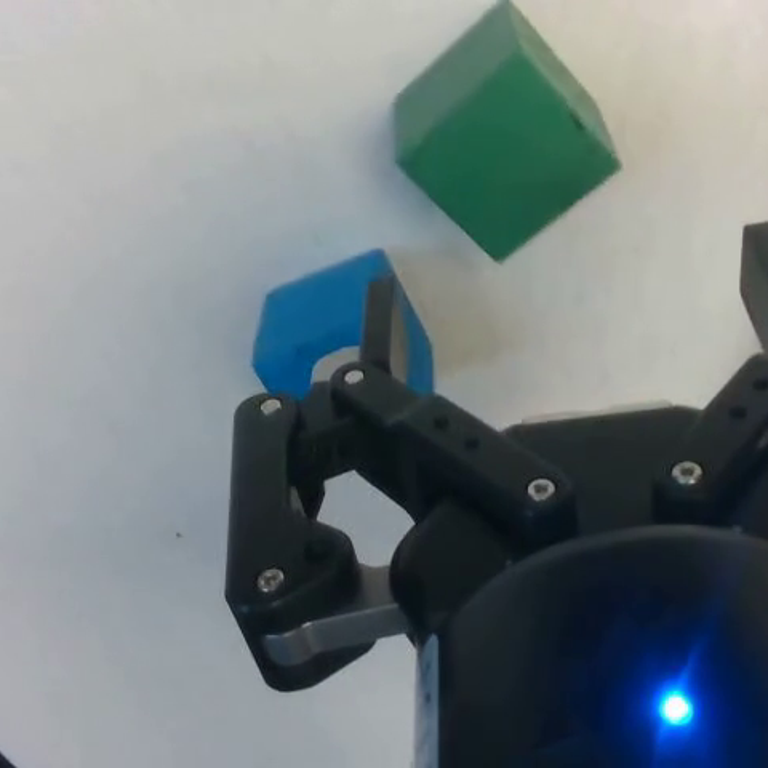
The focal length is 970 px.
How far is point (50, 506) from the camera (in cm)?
44.5
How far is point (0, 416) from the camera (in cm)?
41.3
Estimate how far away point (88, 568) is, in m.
0.47
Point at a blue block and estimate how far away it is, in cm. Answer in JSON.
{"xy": [312, 316], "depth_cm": 34.5}
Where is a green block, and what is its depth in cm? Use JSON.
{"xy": [504, 143], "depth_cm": 28.9}
